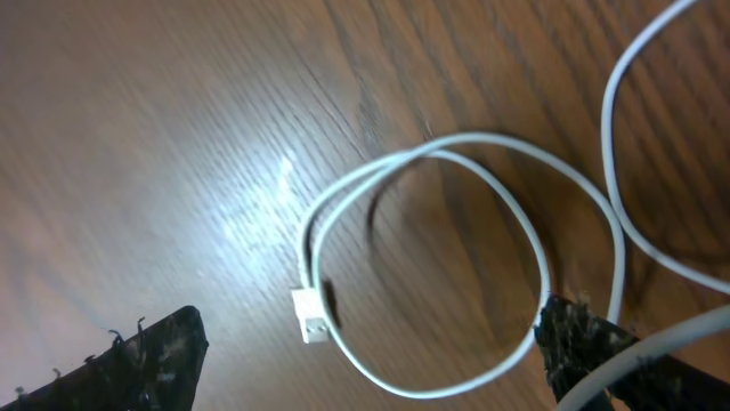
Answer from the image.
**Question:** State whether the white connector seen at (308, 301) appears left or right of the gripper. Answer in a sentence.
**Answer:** Relative to my fingers, the white connector seen at (308, 301) is on my left.

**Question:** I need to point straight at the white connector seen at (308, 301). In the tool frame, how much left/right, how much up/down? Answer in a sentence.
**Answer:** In the tool frame, pointing the fingers straight at the white connector seen at (308, 301) calls for a shift of 2.5 centimeters to the left and 4.2 centimeters down.

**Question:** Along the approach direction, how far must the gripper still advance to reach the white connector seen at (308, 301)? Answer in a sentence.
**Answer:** In the gripper's forward direction, the gap from the tips to the white connector seen at (308, 301) measures 6.6 centimeters.

